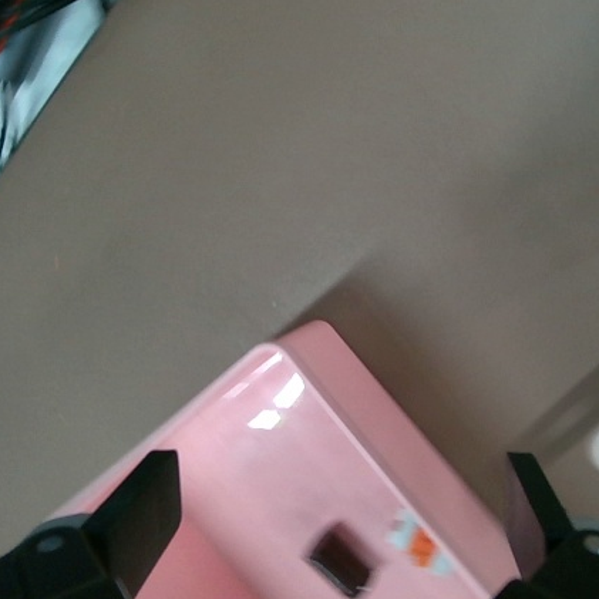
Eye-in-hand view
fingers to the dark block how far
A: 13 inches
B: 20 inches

A

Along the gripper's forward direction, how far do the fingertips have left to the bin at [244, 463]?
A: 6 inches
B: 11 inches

B

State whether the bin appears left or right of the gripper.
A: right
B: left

B

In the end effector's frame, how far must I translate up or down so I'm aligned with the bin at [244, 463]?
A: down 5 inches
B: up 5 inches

A

